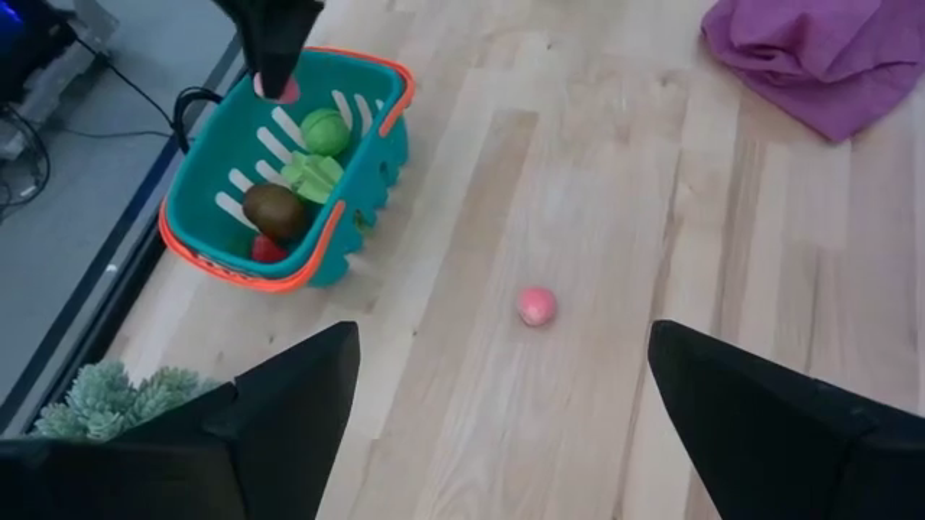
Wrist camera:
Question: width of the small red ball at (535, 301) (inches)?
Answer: ~1.2 inches

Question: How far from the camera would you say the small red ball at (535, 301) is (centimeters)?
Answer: ~38.3 centimeters

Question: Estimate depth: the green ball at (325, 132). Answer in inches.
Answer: ~18.6 inches

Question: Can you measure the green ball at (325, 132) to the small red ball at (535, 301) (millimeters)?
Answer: ~273 millimeters

